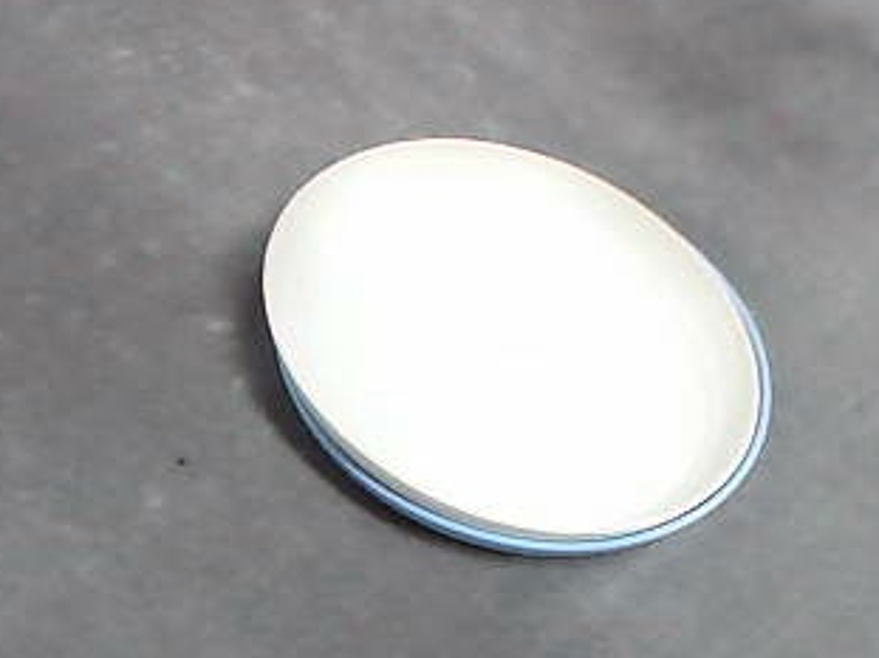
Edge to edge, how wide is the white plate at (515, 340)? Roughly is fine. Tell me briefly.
21 cm
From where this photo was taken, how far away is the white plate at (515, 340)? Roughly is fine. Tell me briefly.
I'd say 52 cm.
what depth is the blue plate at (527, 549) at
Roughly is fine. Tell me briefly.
Somewhere near 46 cm.
